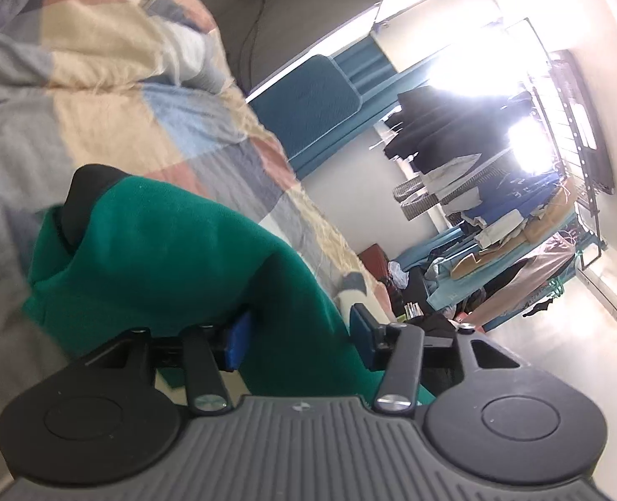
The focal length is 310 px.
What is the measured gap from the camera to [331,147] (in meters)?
2.324

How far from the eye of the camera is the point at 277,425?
2.15 inches

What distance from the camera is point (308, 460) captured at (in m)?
0.046

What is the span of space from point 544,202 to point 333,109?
1.346 metres

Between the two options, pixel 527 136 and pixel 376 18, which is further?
pixel 527 136

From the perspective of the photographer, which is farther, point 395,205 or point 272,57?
point 395,205

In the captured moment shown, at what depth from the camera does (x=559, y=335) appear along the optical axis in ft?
5.961

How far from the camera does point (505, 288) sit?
1.743 m

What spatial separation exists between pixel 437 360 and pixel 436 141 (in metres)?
1.551

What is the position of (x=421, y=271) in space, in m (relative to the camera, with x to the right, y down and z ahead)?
(0.962, 0.178, 2.530)

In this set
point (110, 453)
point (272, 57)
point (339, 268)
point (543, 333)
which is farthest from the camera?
point (543, 333)

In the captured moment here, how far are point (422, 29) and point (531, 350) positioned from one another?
8.565 ft

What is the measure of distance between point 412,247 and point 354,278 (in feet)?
6.738

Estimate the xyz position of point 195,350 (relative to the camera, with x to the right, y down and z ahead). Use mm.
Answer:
(-33, 29, 84)

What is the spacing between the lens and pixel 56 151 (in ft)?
0.883

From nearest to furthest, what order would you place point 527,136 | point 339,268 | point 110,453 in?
point 110,453 → point 339,268 → point 527,136

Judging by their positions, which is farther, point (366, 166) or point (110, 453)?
point (366, 166)

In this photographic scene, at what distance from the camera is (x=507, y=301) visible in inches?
65.98

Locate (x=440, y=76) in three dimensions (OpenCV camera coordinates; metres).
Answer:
(0.987, -1.280, 1.901)

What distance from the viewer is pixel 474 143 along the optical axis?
4.427 feet

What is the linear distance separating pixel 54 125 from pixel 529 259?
2.345m

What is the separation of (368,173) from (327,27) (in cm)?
139.3

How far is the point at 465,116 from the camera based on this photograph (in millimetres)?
1296
